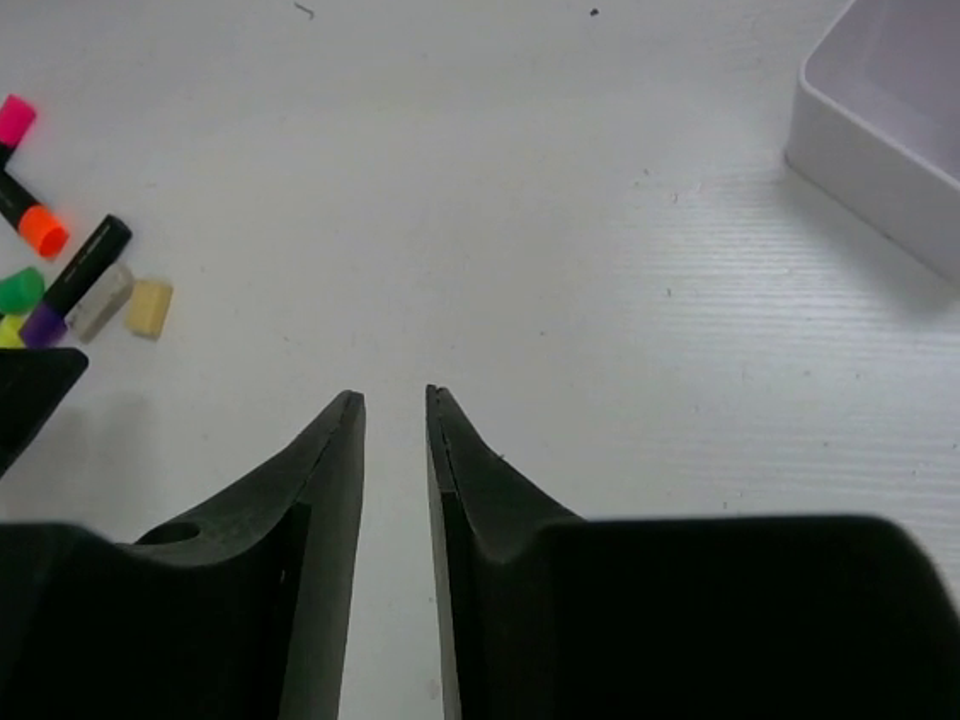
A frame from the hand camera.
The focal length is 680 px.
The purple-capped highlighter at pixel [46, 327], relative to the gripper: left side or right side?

left

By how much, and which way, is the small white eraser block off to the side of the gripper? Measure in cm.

left by 19.0 cm

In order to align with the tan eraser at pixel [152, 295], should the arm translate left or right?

left

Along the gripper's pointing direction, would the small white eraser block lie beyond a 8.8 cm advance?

yes

